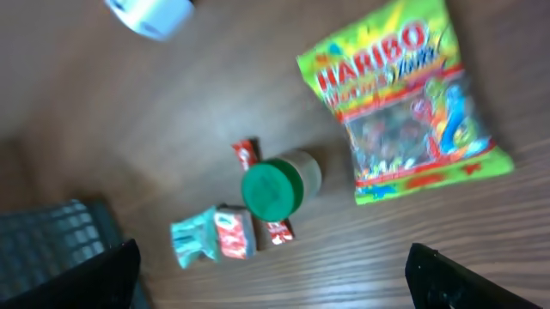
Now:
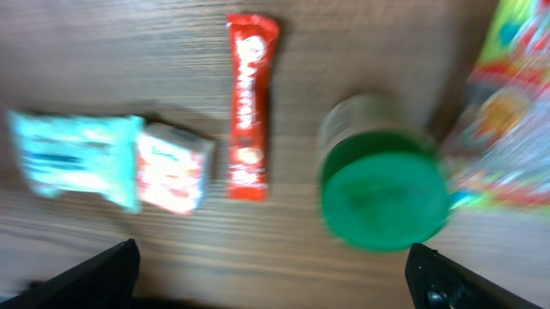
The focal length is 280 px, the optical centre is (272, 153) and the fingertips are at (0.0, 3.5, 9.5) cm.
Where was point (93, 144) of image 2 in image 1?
[198, 226]
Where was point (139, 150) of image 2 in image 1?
[215, 223]
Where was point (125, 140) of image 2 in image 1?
[209, 219]
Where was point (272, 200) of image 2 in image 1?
[296, 240]
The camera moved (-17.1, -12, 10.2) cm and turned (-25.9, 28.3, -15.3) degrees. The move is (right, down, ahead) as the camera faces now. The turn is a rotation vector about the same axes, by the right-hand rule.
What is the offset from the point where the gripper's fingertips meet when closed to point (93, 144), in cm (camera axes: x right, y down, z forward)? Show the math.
In image 1: (198, 226)
Lens distortion: small
Corrected for the turn = (198, 226) rotated by (25.9, -28.3, 15.3) degrees = (4, 45)
Disparity in y = 45 - 144 = -99 px
Pixels from centre = 45 - 153 = -108 px
Depth = (focal length * move down - pixels from centre * move ahead) / disparity = (280 * (-12) - (-108) * 10.2) / (-99) = (-3360 - (-1101.6)) / (-99) = -2258.4 / (-99) = 22.8 cm
Right of the camera ≈ -14.8 cm
Down from the camera ≈ -0.7 cm
Offset = (right, down, depth) - fingertips = (-14.8, -0.7, 22.8) - (0.0, 3.5, 9.5) = (-14.8, -4.2, 13.3) cm
Would closing now pinch that exact spot? no
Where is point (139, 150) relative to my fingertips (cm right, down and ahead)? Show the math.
In image 1: (215, 223)
Lens distortion: small
Corrected for the turn = (215, 223) rotated by (25.9, -28.3, 15.3) degrees = (34, 48)
Disparity in x = 34 - 139 = -105 px
Pixels from centre = 34 - 272 = -238 px
Depth = (focal length * move right - pixels from centre * move ahead) / disparity = (280 * (-17.1) - (-238) * 10.2) / (-105) = (-4788 - (-2427.6)) / (-105) = -2360.4 / (-105) = 22.5 cm
Right of the camera = (x - centre x) * depth / focal length = (139 - 272) * 22.5 / 280 = -10.7 cm
Down from the camera = (y - centre y) * depth / focal length = (150 - 153) * 22.5 / 280 = -0.2 cm
Offset = (right, down, depth) - fingertips = (-10.7, -0.2, 22.5) - (0.0, 3.5, 9.5) = (-10.7, -3.7, 13.0) cm
Would closing now pinch that exact spot? no
